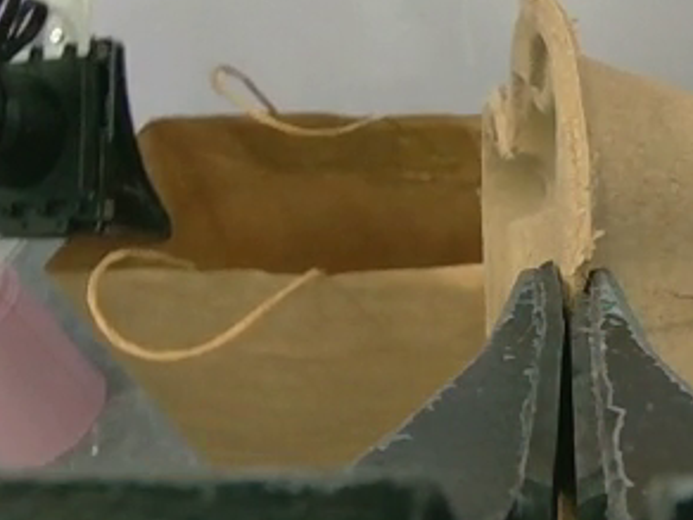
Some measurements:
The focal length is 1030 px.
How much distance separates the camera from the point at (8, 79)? 19.7 in
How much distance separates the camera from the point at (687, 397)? 3.6 in
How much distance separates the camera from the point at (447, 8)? 35.5 in
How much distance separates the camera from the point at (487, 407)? 3.7 in
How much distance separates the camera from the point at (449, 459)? 3.2 in
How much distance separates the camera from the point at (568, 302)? 5.0 in
